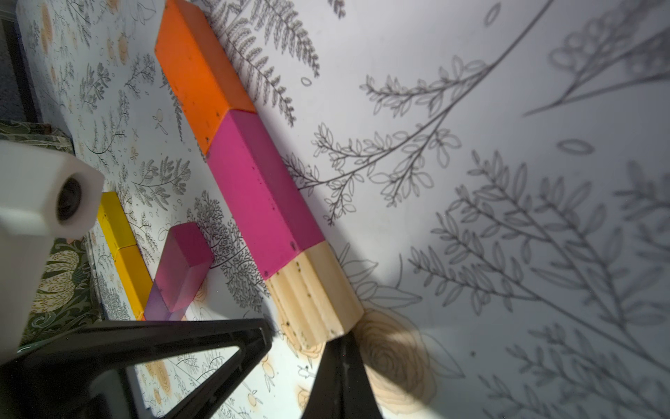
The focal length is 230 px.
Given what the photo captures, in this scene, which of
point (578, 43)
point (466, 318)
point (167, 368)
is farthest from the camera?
point (167, 368)

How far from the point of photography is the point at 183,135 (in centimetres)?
14.6

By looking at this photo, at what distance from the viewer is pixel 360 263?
0.288 feet

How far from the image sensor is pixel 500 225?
0.203 ft

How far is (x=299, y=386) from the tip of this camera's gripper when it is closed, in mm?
47

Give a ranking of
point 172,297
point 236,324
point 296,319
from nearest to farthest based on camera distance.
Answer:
point 296,319, point 236,324, point 172,297

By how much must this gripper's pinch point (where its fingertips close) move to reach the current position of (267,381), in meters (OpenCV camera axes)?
(-0.042, 0.043, 0.043)

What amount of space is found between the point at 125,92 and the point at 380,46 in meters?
0.22

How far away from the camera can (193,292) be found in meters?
0.16

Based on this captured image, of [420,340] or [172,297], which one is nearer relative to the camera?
[420,340]

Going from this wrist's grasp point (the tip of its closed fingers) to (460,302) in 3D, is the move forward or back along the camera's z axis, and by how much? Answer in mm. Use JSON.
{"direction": "back", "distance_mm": 25}

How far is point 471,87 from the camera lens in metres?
0.06

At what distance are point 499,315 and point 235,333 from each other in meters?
0.11

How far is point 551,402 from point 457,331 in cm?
2.6

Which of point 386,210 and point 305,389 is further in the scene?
point 305,389

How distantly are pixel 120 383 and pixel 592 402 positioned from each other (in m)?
0.15

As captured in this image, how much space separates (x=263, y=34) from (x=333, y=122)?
0.05m

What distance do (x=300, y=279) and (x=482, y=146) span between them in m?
0.07

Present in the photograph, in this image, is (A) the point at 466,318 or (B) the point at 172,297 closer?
(A) the point at 466,318

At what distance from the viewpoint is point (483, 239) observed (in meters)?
0.07

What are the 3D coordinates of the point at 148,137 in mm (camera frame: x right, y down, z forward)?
(-140, -51, 174)

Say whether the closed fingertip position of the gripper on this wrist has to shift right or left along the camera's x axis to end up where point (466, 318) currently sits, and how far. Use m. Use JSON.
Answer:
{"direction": "right", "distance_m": 0.038}

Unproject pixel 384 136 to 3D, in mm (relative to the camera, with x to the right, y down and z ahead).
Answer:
(15, -22, 75)

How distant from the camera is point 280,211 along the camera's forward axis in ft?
0.28

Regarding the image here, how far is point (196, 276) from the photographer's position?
150mm

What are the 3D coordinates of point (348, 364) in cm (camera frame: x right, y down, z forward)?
(0.4, 4.6, 7.6)

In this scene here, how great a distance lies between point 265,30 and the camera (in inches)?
3.73
